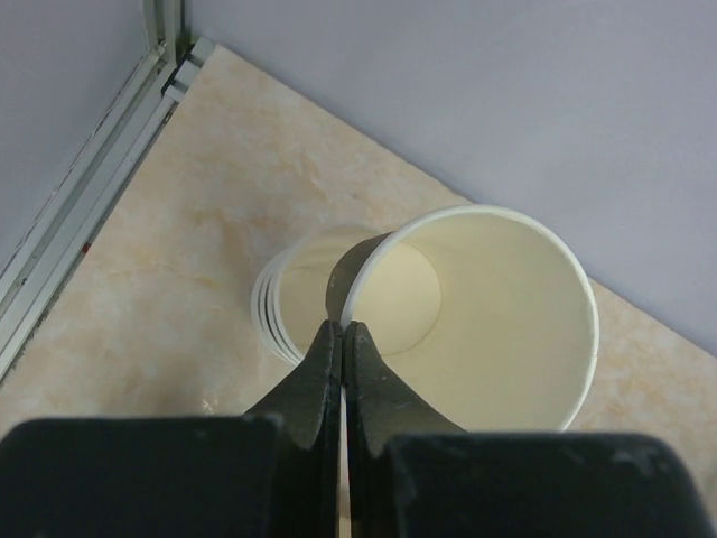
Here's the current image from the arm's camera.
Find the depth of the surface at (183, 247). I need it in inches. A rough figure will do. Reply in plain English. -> The camera is separated from the surface at (183, 247) by 16 in.
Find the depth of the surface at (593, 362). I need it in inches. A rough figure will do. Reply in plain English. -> The camera is separated from the surface at (593, 362) by 6 in.
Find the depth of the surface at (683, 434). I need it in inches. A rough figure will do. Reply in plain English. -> The camera is separated from the surface at (683, 434) by 23 in.
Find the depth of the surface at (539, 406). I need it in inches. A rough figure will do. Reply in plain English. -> The camera is separated from the surface at (539, 406) by 7 in.
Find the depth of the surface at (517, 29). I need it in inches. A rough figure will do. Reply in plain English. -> The camera is separated from the surface at (517, 29) by 12 in.
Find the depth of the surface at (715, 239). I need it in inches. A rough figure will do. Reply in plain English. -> The camera is separated from the surface at (715, 239) by 16 in.
